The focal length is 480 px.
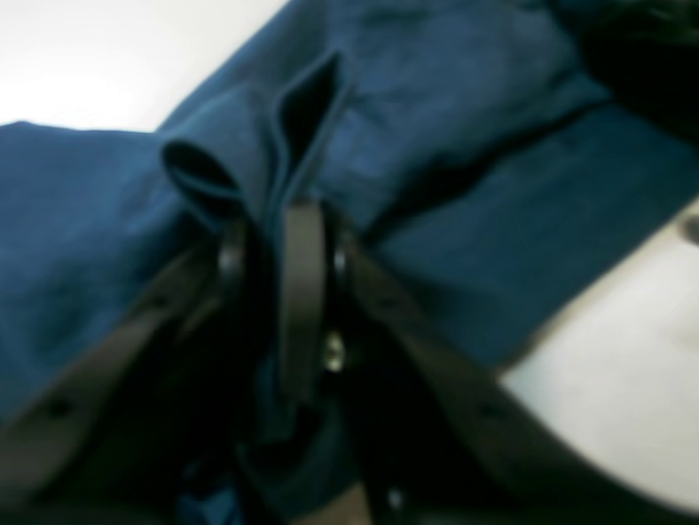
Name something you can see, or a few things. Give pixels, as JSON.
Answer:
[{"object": "t-shirt", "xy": [37, 244]}]

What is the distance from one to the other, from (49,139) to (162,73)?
0.056 metres

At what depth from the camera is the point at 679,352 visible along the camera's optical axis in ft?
0.675

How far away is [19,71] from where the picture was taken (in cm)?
18.3

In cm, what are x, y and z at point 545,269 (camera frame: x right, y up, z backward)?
(6.7, -0.2, -17.9)

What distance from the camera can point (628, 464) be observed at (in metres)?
0.198

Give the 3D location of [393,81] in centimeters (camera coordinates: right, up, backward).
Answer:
(1.5, 6.4, -17.4)

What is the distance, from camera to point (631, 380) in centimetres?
20.2

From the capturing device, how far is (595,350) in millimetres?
201

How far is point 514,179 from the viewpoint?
7.16 inches

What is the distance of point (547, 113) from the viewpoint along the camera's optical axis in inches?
7.25

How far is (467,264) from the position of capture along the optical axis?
174 mm

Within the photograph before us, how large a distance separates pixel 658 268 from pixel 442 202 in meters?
0.094

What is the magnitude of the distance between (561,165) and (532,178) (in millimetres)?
12

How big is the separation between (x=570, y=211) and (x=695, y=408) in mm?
92
